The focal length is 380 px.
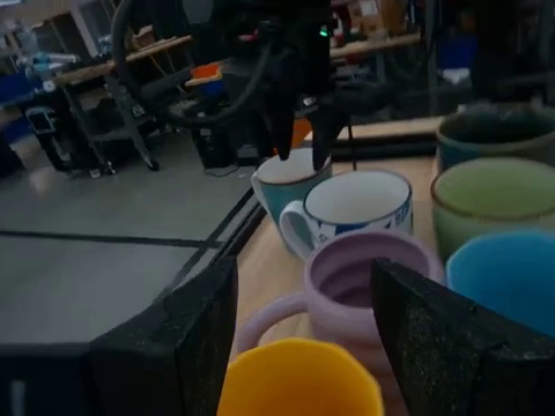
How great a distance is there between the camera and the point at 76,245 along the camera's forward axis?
2535mm

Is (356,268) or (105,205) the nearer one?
(356,268)

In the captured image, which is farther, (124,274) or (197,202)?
(197,202)

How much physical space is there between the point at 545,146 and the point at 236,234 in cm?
39.1

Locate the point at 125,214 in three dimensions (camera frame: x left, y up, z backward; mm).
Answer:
(1127, -47, -2764)

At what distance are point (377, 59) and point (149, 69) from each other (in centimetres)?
217.3

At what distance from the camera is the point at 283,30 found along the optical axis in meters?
0.303

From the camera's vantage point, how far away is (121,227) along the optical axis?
261.0cm

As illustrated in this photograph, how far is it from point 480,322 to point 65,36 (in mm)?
5440

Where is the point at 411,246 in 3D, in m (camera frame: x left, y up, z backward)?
(-0.084, -0.024, -0.235)

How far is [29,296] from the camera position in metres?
2.136

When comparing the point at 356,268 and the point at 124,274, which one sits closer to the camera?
the point at 356,268

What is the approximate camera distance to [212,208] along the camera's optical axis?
8.274ft

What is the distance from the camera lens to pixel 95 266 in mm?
2240

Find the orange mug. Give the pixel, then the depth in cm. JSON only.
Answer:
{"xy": [297, 376], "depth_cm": 20.2}

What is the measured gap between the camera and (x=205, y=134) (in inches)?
116.46

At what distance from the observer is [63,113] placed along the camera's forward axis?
3.462 meters

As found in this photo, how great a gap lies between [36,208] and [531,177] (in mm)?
3865
